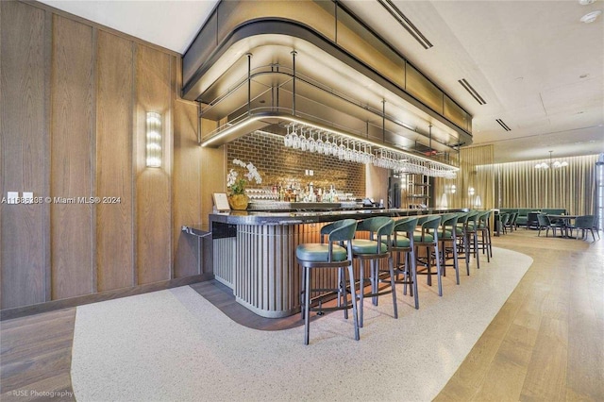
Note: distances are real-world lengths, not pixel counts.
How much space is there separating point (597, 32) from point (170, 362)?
641 centimetres

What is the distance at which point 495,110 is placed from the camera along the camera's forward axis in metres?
6.48

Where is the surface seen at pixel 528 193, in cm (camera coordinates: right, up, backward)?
(1269, 40, -1450)

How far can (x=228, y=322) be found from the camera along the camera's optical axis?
2.74 metres

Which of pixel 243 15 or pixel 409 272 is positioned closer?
pixel 243 15

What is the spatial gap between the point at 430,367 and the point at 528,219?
615 inches

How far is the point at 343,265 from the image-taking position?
7.89ft

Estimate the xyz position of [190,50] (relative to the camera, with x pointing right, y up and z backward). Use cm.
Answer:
(-172, 232, -399)

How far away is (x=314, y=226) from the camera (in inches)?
125

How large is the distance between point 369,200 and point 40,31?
6.89 meters

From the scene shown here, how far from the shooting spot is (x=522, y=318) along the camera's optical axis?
2820 mm

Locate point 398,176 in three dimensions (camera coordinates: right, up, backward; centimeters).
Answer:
(367, 91, -984)

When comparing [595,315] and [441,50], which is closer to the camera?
[595,315]

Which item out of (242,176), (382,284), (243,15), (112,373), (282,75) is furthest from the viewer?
(242,176)

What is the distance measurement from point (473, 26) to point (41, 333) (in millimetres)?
6159

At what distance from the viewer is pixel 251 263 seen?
2994mm

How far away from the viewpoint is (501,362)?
2.02 metres

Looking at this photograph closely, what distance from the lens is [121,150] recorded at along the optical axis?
368 cm

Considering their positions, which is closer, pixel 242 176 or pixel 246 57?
pixel 246 57

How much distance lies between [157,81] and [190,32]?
2.95ft

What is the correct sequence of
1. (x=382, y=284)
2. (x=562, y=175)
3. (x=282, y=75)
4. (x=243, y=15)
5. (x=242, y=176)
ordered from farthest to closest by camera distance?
(x=562, y=175) > (x=242, y=176) > (x=382, y=284) > (x=282, y=75) > (x=243, y=15)

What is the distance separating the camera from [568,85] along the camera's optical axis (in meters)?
5.12

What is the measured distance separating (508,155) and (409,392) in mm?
14594
